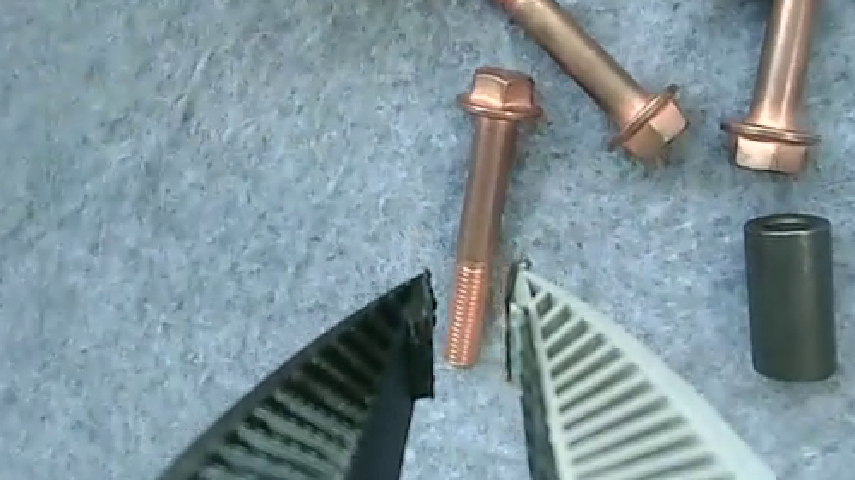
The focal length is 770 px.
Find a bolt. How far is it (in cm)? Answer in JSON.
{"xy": [484, 203], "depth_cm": 18.6}
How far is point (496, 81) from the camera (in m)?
0.178
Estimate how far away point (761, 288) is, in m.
0.166
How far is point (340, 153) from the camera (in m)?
0.199
